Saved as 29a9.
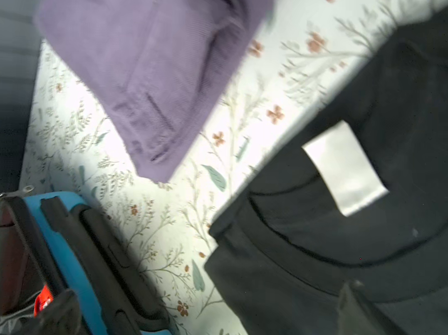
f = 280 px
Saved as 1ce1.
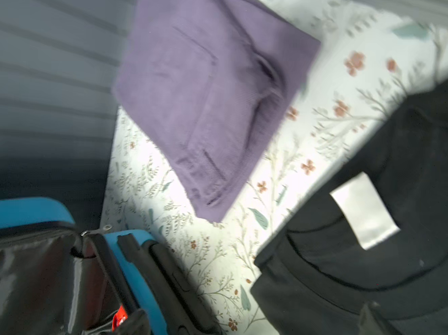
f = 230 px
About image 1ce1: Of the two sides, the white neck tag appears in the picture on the right.
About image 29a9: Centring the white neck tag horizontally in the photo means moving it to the left.
